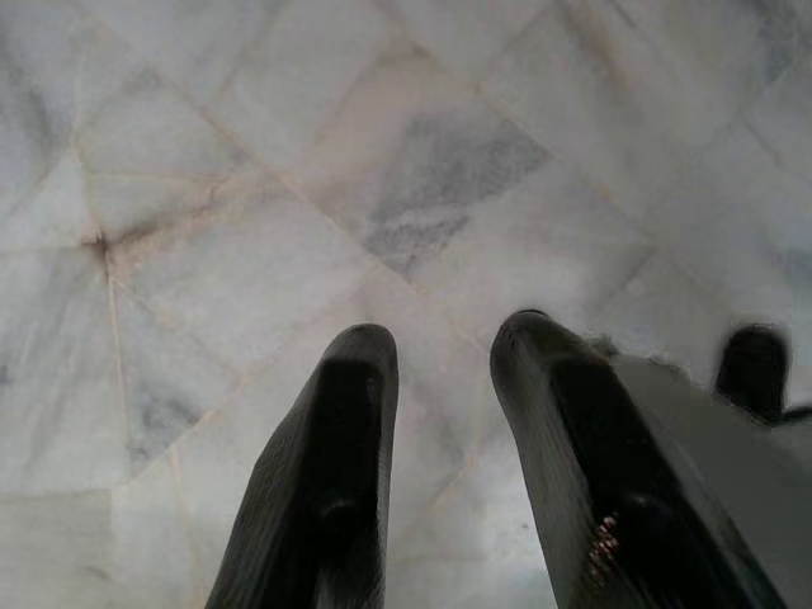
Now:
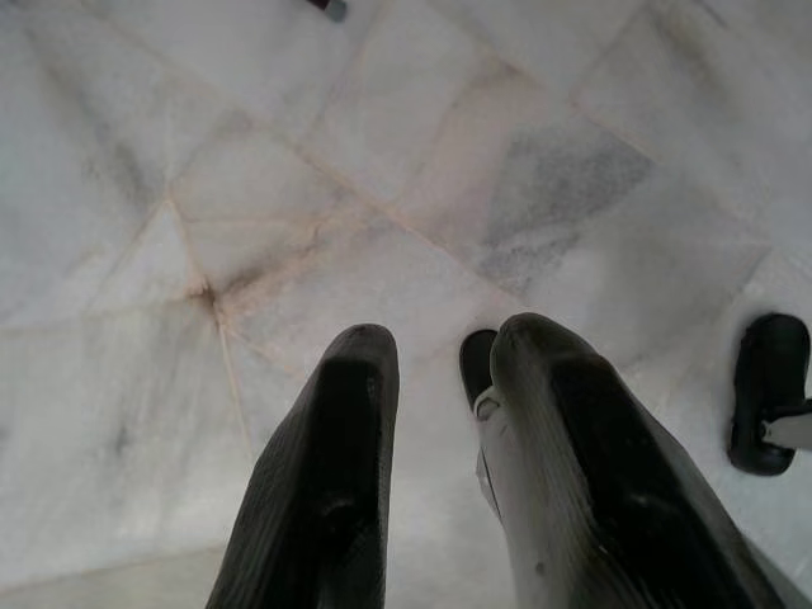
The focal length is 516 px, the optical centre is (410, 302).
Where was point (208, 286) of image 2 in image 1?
[102, 236]
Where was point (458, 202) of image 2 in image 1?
[352, 175]
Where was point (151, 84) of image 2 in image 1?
[69, 34]
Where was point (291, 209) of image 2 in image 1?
[190, 168]
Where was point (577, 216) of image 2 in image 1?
[468, 199]
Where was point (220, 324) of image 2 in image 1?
[109, 274]
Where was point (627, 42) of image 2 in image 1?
[535, 33]
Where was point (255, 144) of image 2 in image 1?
[163, 101]
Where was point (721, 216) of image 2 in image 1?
[610, 212]
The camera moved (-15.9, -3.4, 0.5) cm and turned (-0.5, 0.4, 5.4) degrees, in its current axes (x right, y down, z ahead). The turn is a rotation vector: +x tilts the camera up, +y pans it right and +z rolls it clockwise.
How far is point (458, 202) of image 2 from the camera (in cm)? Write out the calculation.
Same point in image 1: (352, 175)
Lens distortion: small
With the camera's turn undone = (352, 175) rotated by (0.5, -0.4, -5.4) degrees = (336, 176)
Parallax in x = 336 − 458 = -122 px
Pixels from centre = 336 − 410 = -74 px
Depth = (focal length × move right − pixels from centre × move ahead) / parallax = (516 × (-15.9) − (-74) × 0.5) / (-122) = (-8204.4 − (-37)) / (-122) = -8167.4 / (-122) = 66.9 cm
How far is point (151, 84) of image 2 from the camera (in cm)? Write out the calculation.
Same point in image 1: (69, 34)
Lens distortion: small
With the camera's turn undone = (69, 34) rotated by (0.5, -0.4, -5.4) degrees = (38, 61)
Parallax in x = 38 − 151 = -113 px
Pixels from centre = 38 − 410 = -372 px
Depth = (focal length × move right − pixels from centre × move ahead) / parallax = (516 × (-15.9) − (-372) × 0.5) / (-113) = (-8204.4 − (-186)) / (-113) = -8018.4 / (-113) = 71.0 cm
